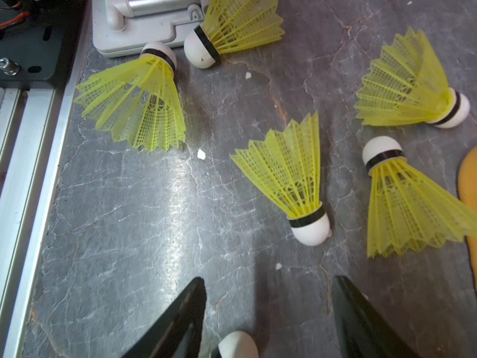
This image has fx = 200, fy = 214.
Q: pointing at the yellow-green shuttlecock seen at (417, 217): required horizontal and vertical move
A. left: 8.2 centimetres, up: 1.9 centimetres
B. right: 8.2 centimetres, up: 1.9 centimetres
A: B
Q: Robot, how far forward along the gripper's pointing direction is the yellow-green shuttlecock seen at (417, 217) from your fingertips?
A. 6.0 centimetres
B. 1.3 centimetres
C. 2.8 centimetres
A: C
